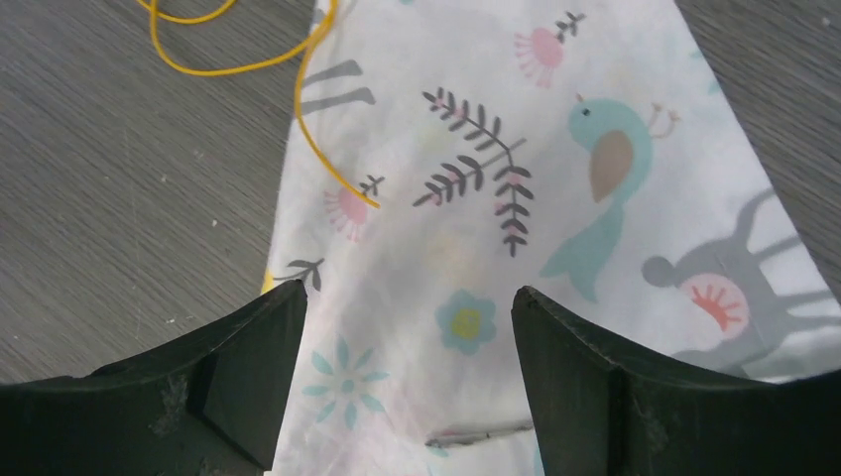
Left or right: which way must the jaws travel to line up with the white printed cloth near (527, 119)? Looks like right.
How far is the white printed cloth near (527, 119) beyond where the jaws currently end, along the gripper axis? About 6.7 centimetres, forward only.
